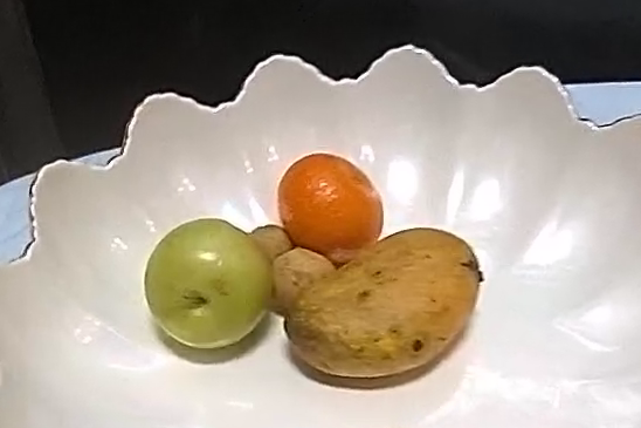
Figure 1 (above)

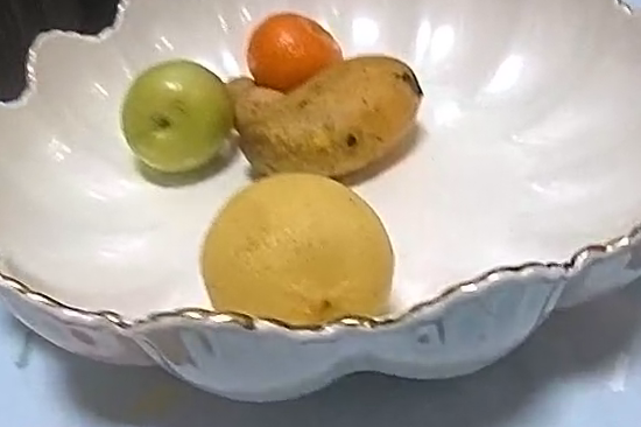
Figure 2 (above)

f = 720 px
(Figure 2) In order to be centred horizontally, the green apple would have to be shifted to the right.
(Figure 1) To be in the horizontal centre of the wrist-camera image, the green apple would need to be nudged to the right.
